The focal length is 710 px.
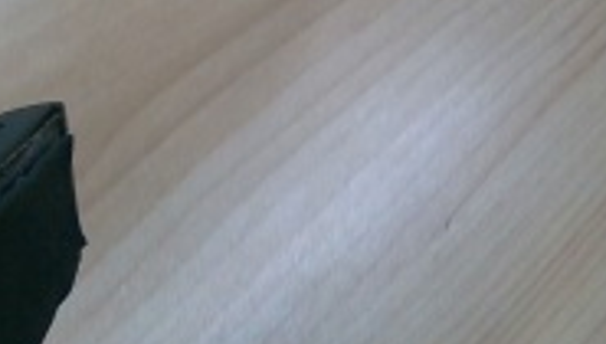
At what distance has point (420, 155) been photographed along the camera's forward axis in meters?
0.178

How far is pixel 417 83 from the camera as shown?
0.620 ft

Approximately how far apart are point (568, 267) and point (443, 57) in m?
0.065

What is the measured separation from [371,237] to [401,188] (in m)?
0.015

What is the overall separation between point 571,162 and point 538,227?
0.022 meters

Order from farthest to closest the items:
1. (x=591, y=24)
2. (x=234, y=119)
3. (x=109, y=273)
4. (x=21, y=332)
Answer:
1. (x=591, y=24)
2. (x=234, y=119)
3. (x=109, y=273)
4. (x=21, y=332)

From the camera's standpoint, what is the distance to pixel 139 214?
0.167 meters

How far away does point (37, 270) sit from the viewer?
0.297 ft

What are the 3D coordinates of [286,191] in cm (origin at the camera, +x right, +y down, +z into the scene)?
(-0.4, 0.5, 17.2)

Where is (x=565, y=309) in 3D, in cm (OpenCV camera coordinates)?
(5.9, 3.1, 15.9)

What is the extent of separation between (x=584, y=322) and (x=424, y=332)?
0.036 m

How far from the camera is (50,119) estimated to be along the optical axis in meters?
0.096

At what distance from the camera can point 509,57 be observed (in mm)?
195

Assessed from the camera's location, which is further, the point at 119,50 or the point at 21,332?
the point at 119,50

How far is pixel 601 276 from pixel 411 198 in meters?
0.047

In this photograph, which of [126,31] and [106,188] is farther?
[126,31]

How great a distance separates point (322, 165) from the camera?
17.5 centimetres

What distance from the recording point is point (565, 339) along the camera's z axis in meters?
0.155

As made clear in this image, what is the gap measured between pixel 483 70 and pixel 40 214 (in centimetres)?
13.4

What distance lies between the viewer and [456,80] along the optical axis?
0.622ft

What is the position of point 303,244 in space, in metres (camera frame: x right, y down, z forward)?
(0.000, 0.017, 0.165)

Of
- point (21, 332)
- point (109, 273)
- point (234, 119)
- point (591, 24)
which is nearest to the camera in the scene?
point (21, 332)

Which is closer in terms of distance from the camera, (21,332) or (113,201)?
(21,332)
